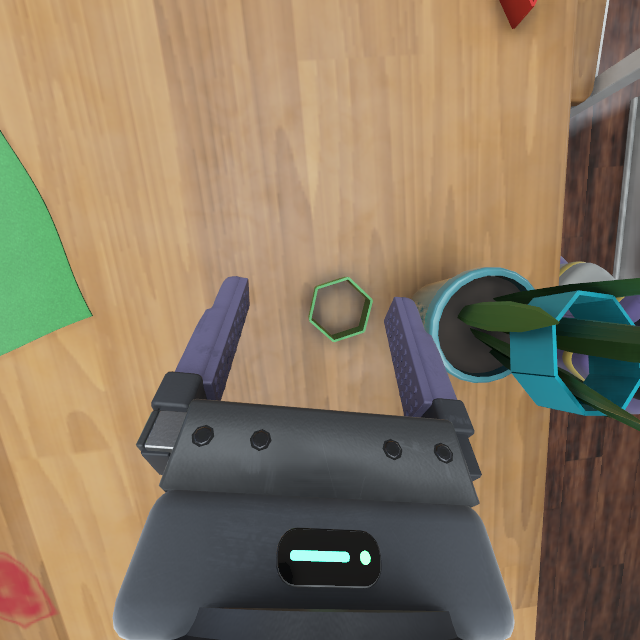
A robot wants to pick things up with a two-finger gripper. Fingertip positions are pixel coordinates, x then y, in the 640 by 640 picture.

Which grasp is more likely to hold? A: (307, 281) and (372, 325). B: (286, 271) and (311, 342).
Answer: A

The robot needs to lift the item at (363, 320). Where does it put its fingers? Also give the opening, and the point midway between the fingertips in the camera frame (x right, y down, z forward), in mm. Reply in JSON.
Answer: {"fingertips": [[311, 336], [366, 278]], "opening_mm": 75, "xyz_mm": [18, -11, 255]}

